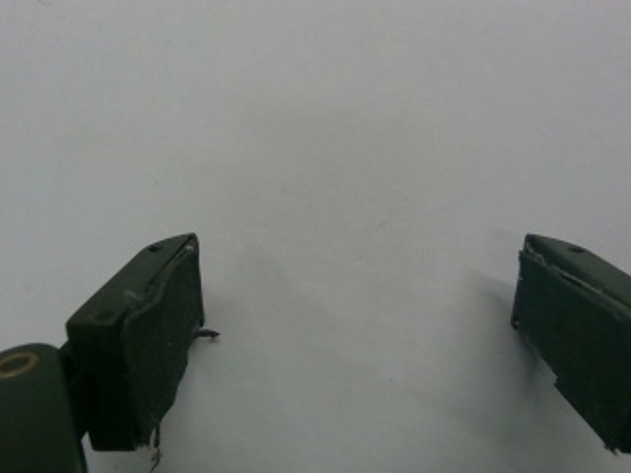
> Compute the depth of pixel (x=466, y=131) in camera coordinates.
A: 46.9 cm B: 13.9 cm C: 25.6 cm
B: 13.9 cm
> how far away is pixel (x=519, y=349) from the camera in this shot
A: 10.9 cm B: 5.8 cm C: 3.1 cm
A: 10.9 cm
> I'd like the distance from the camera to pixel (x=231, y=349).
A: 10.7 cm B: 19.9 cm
A: 10.7 cm
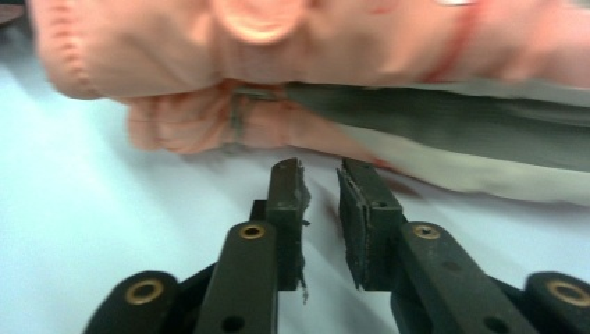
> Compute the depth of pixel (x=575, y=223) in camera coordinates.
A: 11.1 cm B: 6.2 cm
A: 11.1 cm
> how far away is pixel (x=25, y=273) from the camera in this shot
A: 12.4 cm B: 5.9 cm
A: 12.4 cm
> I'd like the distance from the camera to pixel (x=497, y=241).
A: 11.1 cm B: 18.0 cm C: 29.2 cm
A: 11.1 cm
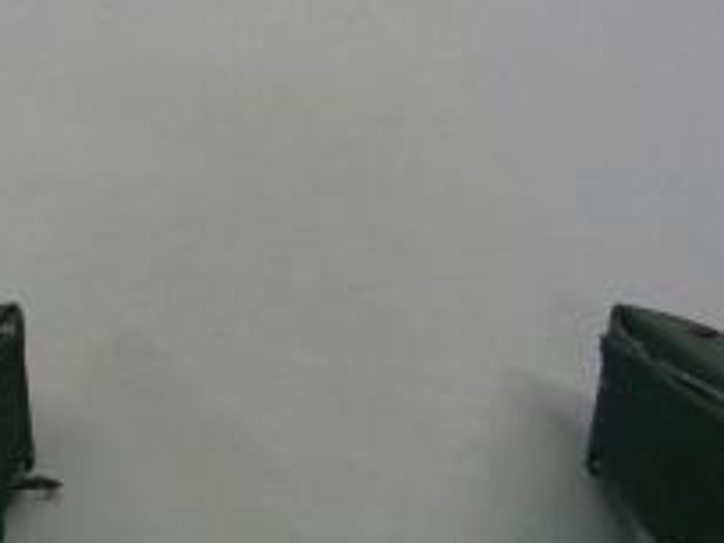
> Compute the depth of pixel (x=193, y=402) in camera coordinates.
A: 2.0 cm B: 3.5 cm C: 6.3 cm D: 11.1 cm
D: 11.1 cm
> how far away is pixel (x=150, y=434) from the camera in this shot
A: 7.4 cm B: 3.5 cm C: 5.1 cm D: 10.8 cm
D: 10.8 cm
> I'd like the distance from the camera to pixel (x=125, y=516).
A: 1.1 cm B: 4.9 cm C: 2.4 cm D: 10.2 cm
D: 10.2 cm
